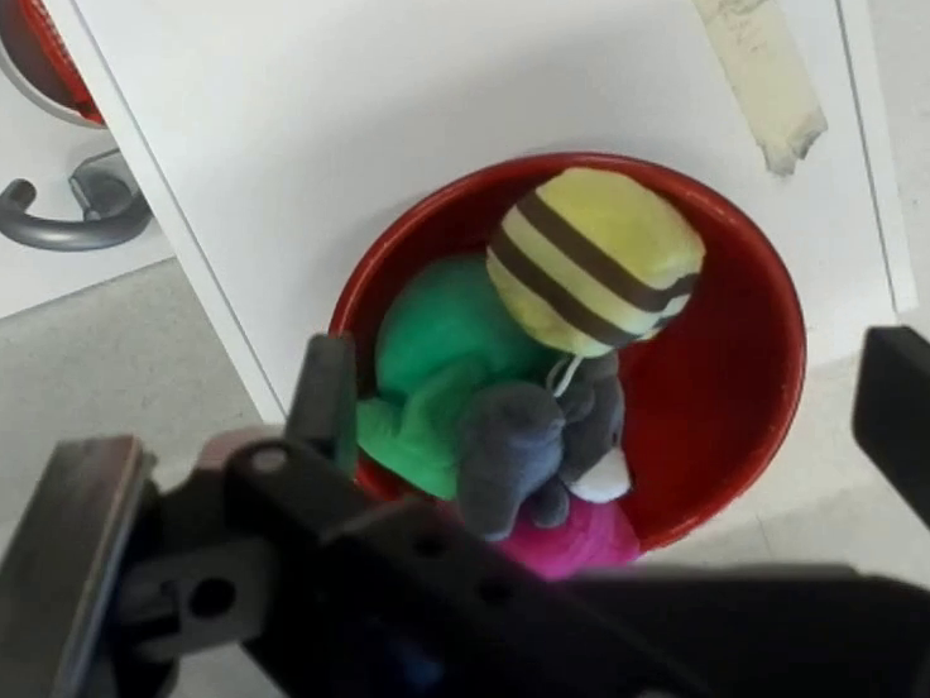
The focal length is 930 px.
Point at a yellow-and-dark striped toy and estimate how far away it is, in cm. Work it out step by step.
Position in the image: (593, 244)
Edge pixels: (525, 330), (659, 197)
Size in the image = √((659 - 525)² + (330 - 197)²) = 189 px
Physical size ≈ 5.3 cm
Distance from the camera = focal length · physical size / size in the image = 930 · 5.3 / 189 = 26.1 cm
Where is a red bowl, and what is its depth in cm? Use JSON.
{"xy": [712, 377], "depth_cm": 33.8}
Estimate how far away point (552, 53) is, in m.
0.31
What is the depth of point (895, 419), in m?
0.15
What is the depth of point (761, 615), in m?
0.09
